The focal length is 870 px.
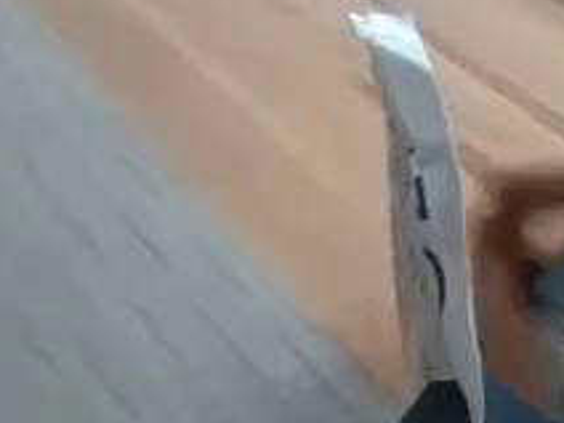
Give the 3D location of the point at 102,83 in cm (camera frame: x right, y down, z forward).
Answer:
(-7.1, -5.1, 37.0)

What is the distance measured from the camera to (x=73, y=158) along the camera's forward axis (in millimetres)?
338

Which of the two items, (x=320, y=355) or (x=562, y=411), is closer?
(x=562, y=411)

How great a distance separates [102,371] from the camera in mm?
269

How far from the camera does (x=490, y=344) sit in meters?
0.218

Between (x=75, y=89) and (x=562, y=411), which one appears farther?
(x=75, y=89)

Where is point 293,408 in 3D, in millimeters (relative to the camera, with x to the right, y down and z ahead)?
(4, 58, 256)

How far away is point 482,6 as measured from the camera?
15.94 inches

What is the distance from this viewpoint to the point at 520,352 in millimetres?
212

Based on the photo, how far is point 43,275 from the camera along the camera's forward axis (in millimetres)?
298

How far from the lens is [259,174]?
329 mm

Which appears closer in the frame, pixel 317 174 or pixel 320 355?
pixel 320 355

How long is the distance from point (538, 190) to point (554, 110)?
0.133 meters

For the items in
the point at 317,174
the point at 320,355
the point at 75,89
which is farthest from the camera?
the point at 75,89

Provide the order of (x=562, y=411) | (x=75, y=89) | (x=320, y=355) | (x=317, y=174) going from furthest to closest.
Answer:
(x=75, y=89) > (x=317, y=174) > (x=320, y=355) > (x=562, y=411)

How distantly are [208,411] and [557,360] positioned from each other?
0.336 ft

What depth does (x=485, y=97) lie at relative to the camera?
0.358 meters

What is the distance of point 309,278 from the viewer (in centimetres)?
29.1

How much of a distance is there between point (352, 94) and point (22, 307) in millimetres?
155

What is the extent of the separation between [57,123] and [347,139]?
0.369ft

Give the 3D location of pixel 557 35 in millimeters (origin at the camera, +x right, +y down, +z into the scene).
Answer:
(126, -80, 388)

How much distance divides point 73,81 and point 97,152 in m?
0.047

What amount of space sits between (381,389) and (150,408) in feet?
0.225
